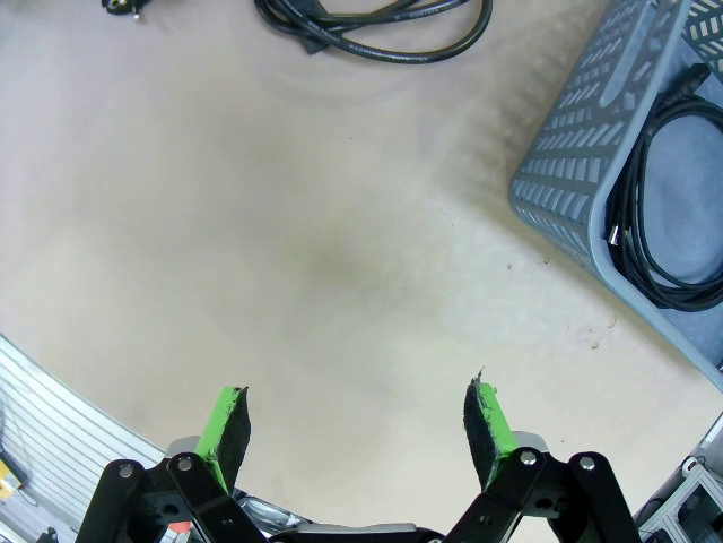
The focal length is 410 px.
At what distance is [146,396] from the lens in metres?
0.293

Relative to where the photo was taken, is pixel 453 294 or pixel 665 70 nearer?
pixel 665 70

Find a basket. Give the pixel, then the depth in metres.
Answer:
[565, 148], 0.174 metres

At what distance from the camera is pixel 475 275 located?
10.11 inches

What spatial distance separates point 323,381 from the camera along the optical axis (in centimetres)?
28.2

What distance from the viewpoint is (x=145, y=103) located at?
0.229 metres

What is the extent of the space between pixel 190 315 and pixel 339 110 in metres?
0.170

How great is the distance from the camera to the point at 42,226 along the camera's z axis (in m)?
0.254

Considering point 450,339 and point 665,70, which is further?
point 450,339

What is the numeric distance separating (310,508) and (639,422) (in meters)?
0.306

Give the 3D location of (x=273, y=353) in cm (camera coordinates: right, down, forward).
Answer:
(-6.1, 5.1, 27.6)

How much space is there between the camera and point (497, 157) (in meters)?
0.235

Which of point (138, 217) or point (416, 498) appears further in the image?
point (416, 498)

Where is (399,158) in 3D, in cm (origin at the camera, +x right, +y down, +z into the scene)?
(2.3, -7.3, 23.8)

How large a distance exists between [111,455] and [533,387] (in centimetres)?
38.3

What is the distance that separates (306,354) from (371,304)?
0.057m

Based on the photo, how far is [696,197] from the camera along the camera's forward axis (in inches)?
9.09

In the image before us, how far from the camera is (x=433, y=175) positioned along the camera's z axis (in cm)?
24.0
